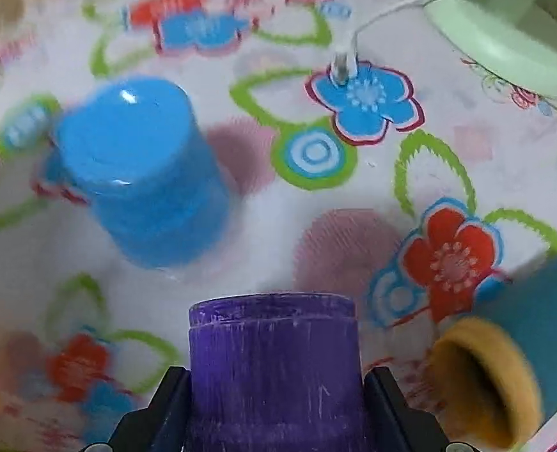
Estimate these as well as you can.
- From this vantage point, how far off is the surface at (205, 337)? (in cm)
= 10
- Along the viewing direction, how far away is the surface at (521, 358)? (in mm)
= 128
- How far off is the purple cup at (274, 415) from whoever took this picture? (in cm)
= 9
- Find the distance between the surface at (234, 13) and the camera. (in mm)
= 288
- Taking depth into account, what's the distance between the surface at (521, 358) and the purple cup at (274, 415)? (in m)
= 0.11
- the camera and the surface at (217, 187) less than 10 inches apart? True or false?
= True.
